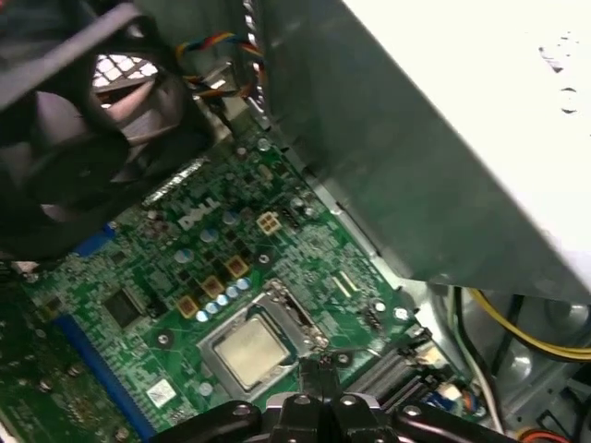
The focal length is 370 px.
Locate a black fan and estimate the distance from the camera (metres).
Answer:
(84, 138), 0.114 metres

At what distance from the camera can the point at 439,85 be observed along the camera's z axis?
0.281 feet

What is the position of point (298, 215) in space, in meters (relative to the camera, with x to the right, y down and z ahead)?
(0.002, -0.006, 0.223)

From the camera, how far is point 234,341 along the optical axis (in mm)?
209

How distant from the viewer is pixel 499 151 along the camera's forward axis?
0.084 meters

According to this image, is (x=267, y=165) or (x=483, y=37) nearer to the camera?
(x=483, y=37)

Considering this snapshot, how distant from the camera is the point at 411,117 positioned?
97mm

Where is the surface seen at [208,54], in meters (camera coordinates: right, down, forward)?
(-0.043, -0.083, 0.176)

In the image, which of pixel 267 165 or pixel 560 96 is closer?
pixel 560 96

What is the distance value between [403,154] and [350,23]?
43 mm

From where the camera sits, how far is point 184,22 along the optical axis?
146mm

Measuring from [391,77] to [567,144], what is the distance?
4.4cm

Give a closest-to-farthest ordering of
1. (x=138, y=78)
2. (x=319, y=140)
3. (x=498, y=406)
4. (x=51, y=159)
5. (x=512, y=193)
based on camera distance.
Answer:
(x=512, y=193), (x=51, y=159), (x=138, y=78), (x=319, y=140), (x=498, y=406)

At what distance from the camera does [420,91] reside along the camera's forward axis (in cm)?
8.6

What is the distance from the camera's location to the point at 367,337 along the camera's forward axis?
0.217 metres

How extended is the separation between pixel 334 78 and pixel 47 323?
0.193m

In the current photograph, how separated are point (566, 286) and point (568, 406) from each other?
19.1 cm

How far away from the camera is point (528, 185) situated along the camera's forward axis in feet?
0.274
